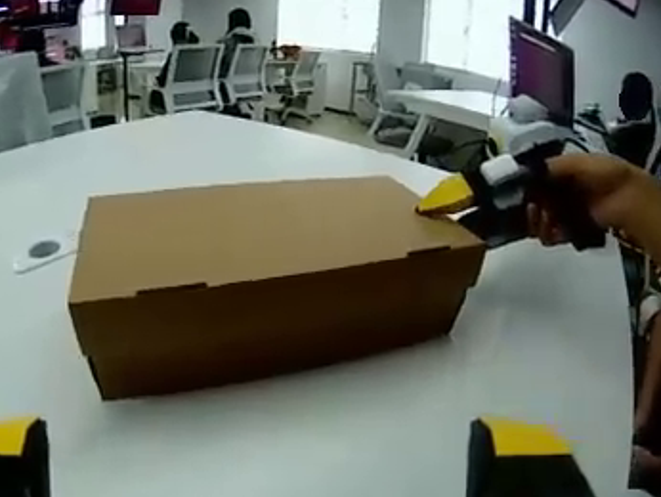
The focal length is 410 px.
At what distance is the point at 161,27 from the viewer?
5.35 meters

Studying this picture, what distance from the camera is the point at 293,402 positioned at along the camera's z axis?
0.26 meters

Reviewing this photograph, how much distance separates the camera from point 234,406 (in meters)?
0.25

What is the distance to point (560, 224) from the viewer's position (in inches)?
13.43

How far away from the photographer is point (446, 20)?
4.30 meters

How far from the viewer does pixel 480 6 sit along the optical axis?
4.01 metres

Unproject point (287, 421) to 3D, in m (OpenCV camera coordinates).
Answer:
(-0.025, 0.114, 0.249)

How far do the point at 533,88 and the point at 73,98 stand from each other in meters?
2.30

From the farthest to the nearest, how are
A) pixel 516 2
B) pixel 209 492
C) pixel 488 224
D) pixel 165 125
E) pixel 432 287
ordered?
pixel 516 2 → pixel 165 125 → pixel 488 224 → pixel 432 287 → pixel 209 492

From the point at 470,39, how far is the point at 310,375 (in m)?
5.06

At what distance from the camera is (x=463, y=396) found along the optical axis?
288 mm

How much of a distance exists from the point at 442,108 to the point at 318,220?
6.541ft

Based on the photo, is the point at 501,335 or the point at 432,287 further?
the point at 501,335

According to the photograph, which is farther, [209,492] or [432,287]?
[432,287]

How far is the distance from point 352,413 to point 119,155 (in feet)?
2.20

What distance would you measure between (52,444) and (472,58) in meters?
5.17

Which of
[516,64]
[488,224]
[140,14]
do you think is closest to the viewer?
[488,224]

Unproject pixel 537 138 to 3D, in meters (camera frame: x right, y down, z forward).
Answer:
(0.209, -0.105, 0.350)

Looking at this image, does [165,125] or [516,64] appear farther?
[165,125]

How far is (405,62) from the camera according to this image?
4686 millimetres

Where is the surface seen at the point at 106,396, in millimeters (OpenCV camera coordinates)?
(-148, 103, 229)

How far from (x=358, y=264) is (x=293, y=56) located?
193.93 inches

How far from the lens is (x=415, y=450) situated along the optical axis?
0.790 ft
